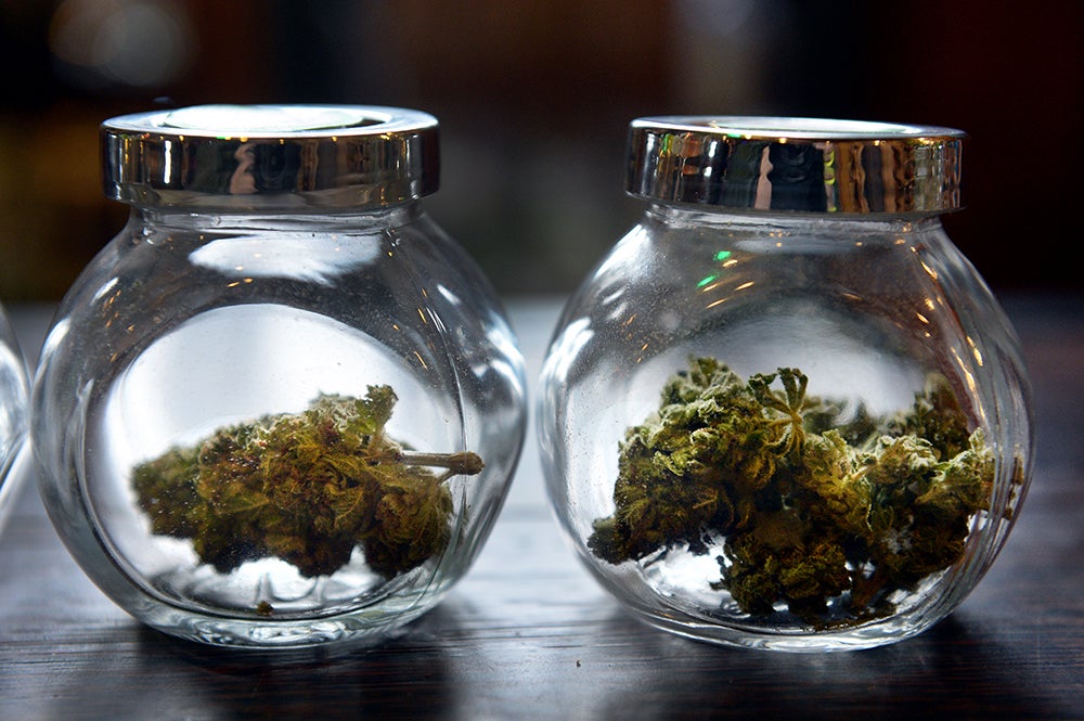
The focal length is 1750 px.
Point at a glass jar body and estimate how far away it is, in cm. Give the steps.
Pixel: (777, 338)
Endpoints: (539, 421), (1029, 429)
Size in the image = √((1029 - 539)² + (429 - 421)²) = 490 px
Actual size ≈ 6.7 cm
Distance from the camera = focal length · actual size / size in the image = 1750 · 6.7 / 490 = 23.9 cm
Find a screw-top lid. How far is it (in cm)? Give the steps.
Pixel: (270, 157)
Endpoints: (104, 157), (436, 154)
Size in the image = √((436 - 104)² + (157 - 154)²) = 332 px
Actual size ≈ 4.4 cm
Distance from the camera = focal length · actual size / size in the image = 1750 · 4.4 / 332 = 23.2 cm
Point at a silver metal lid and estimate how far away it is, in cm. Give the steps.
Pixel: (795, 165)
Endpoints: (629, 158), (957, 171)
Size in the image = √((957 - 629)² + (171 - 158)²) = 328 px
Actual size ≈ 4.4 cm
Distance from the camera = focal length · actual size / size in the image = 1750 · 4.4 / 328 = 23.5 cm
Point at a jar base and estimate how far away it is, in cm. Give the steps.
Pixel: (783, 638)
Endpoints: (633, 614), (921, 631)
Size in the image = √((921 - 633)² + (631 - 614)²) = 289 px
Actual size ≈ 4.0 cm
Distance from the camera = focal length · actual size / size in the image = 1750 · 4.0 / 289 = 24.2 cm
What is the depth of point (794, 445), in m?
0.229
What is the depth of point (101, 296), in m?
0.241
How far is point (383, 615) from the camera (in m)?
0.244
